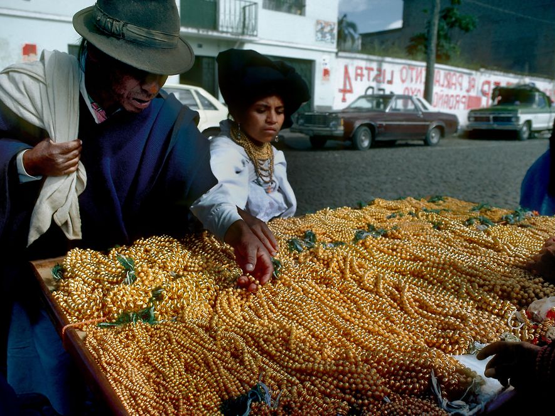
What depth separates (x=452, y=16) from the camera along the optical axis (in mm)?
24046

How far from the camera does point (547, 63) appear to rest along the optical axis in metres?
30.9

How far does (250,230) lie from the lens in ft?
6.14

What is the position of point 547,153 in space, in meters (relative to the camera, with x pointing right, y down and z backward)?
(2.14, -0.43, -3.63)

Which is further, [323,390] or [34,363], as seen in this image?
[34,363]

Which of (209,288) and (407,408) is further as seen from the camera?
(209,288)

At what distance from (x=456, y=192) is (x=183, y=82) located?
40.3 feet

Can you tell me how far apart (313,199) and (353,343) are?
563 centimetres

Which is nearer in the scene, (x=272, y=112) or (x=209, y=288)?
(x=209, y=288)

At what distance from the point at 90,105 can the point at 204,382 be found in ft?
3.98

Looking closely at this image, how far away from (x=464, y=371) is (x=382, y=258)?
83 centimetres

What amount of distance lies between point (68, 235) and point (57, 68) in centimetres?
69

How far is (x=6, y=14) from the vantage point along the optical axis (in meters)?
12.0

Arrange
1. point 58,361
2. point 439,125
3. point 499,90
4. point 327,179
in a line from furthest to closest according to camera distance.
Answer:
1. point 499,90
2. point 439,125
3. point 327,179
4. point 58,361

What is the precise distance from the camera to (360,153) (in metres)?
12.8

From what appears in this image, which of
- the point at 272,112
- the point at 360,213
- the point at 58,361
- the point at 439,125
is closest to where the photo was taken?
the point at 58,361

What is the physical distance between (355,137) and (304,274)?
1182 cm

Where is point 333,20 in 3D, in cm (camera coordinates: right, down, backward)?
(242, -810, -1960)

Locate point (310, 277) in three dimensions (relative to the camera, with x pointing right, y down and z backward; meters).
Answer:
(0.14, 0.29, -1.93)

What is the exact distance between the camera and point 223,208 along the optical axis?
1.99m

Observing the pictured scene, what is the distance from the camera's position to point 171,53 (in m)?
1.79

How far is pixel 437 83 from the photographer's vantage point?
78.3 ft

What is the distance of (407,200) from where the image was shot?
3504mm
